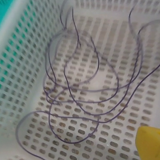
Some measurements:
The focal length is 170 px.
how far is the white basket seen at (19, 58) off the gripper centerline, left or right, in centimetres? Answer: 6.3 cm left
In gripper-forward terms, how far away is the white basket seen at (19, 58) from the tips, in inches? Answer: 6.8 in
